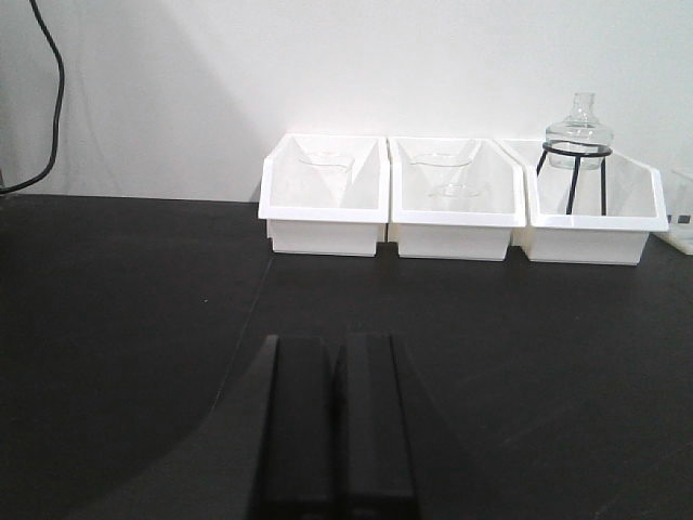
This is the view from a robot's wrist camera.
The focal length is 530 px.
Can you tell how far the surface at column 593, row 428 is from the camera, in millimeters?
379 millimeters
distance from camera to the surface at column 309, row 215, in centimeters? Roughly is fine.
62 centimeters
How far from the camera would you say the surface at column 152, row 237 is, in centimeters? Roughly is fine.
69 centimeters
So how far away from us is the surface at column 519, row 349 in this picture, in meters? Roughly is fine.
0.47 meters
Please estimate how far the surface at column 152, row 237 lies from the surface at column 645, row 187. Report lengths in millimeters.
608 millimeters
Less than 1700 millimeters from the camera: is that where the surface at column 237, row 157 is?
yes
